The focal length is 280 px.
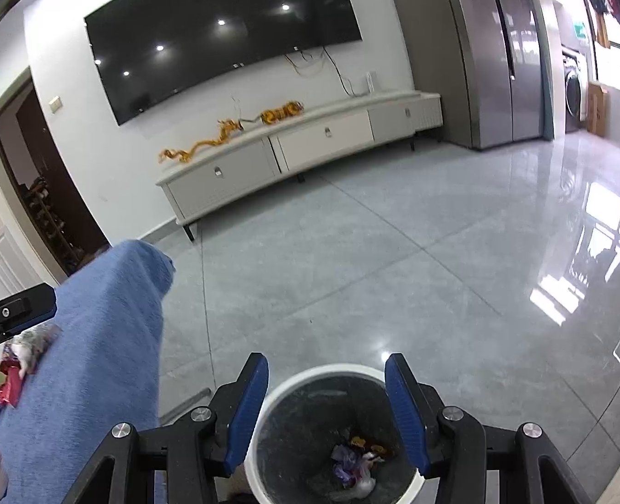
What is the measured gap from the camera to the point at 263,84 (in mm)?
1491

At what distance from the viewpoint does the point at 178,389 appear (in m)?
0.733

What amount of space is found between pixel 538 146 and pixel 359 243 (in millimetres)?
1832

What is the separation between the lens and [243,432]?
0.077 m

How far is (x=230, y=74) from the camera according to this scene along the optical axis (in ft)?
4.558

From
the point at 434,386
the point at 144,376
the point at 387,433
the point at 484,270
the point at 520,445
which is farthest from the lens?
the point at 484,270

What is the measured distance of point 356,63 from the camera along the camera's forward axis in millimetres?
1585

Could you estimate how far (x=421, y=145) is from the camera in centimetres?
183.5

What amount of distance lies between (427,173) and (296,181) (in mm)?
805

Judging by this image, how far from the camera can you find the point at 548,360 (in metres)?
0.473

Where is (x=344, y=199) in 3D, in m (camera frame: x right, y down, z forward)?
(0.171, -0.268, 1.396)

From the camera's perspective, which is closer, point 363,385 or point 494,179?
point 363,385

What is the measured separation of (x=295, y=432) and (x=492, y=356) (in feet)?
1.657

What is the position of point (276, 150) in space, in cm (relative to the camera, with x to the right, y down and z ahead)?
(-18.4, -55.8, 146.7)

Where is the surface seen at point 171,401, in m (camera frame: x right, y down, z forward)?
(-0.435, 0.441, 0.699)

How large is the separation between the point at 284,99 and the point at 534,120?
1885 millimetres

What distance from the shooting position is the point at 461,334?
0.632 m

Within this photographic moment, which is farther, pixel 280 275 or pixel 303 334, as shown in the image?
pixel 280 275

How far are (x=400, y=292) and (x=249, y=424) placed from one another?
0.789 metres

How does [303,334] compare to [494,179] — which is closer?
[303,334]

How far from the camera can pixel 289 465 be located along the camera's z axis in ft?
1.151

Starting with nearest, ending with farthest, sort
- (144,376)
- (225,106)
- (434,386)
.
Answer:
1. (144,376)
2. (434,386)
3. (225,106)

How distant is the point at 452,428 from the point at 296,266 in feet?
3.258
